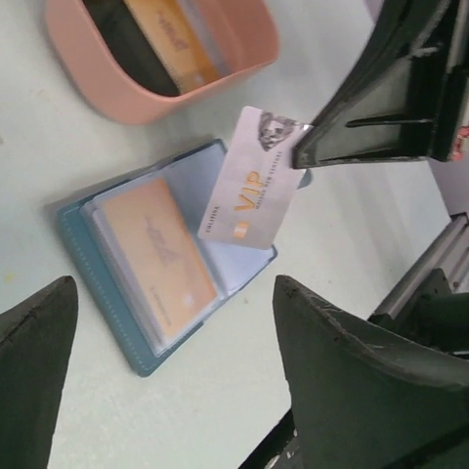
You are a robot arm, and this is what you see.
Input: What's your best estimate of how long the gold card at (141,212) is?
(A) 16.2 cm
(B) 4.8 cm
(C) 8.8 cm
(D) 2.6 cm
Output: C
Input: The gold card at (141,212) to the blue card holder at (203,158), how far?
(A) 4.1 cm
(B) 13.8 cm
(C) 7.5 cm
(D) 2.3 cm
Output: C
